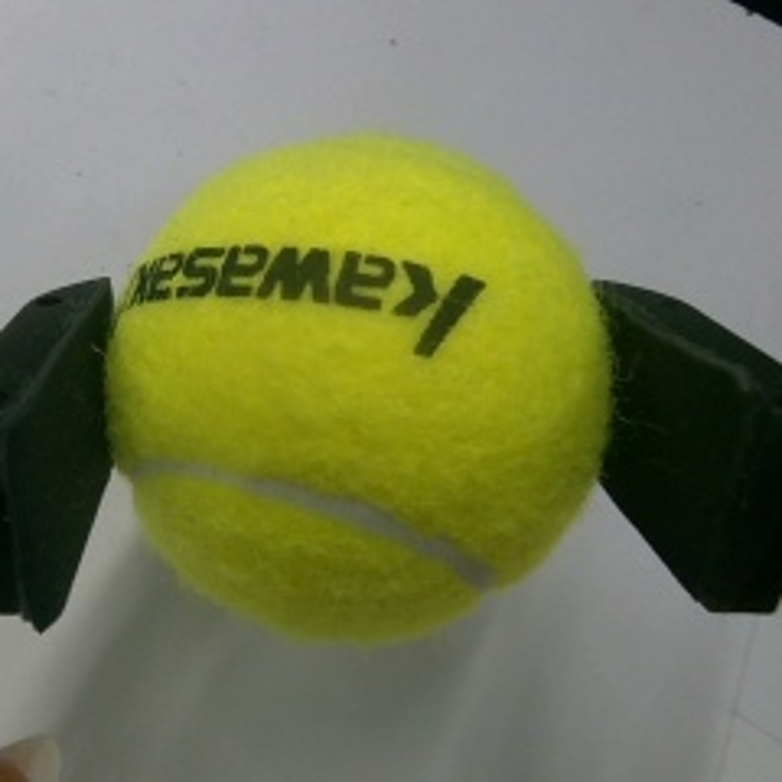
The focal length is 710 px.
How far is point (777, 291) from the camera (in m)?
0.200
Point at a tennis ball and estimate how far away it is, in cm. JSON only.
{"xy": [356, 363], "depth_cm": 7.7}
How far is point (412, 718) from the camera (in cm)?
13.2
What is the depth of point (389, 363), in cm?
7.7
